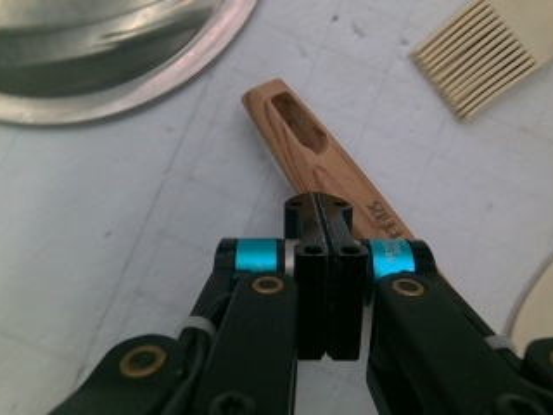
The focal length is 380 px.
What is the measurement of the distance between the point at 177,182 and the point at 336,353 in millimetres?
74

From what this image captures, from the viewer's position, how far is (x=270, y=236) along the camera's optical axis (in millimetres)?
122

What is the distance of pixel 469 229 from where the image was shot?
12.3 cm

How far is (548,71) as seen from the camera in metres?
0.129

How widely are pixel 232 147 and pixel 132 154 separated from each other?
0.033 m

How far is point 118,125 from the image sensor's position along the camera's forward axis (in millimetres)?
123

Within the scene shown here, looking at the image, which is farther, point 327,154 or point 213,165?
point 213,165

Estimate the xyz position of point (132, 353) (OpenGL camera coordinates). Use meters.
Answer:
(-0.022, -0.022, -0.056)

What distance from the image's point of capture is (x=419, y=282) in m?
0.068

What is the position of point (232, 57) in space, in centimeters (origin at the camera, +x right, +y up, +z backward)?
(-1.5, 5.0, -12.7)

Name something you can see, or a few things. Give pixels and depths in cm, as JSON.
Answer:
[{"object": "wooden handle", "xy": [301, 144], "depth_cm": 9.8}, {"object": "green-handled brush", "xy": [483, 59], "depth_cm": 12.4}]

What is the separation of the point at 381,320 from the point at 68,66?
120 millimetres

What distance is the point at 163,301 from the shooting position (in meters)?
0.119

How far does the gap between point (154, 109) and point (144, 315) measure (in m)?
0.067

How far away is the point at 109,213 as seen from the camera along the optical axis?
0.397 feet

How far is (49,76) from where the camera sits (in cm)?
11.9
